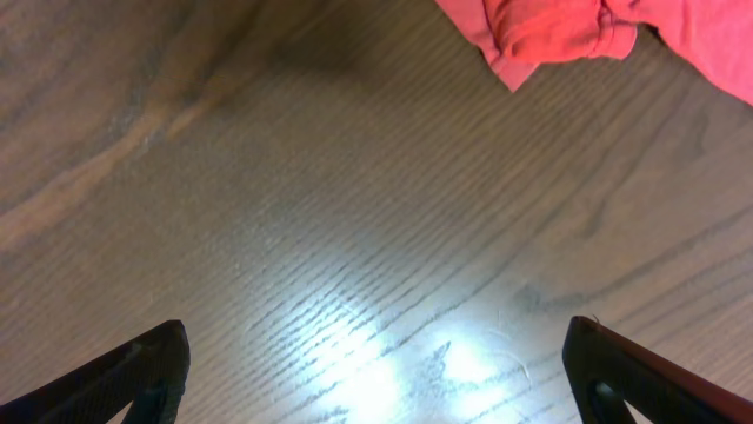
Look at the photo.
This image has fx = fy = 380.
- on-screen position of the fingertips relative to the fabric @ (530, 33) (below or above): Below.
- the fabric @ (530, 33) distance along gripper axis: 0.132 meters.
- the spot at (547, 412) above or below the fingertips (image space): Below.
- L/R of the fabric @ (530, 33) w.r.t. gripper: Right.
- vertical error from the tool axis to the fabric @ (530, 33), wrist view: Up 0.073 meters.
